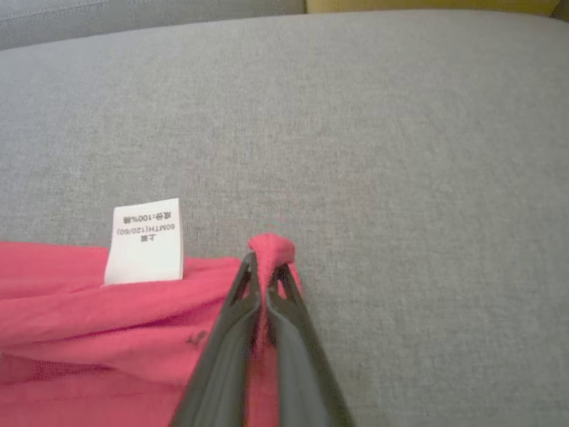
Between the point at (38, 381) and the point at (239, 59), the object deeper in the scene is the point at (239, 59).
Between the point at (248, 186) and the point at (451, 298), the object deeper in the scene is the point at (248, 186).
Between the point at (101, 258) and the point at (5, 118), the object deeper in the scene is the point at (5, 118).
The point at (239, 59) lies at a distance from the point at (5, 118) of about 17 centimetres.
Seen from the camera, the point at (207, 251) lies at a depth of 15 centimetres.
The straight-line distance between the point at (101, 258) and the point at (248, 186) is 8 centimetres.
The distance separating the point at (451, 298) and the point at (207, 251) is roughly 12 centimetres.
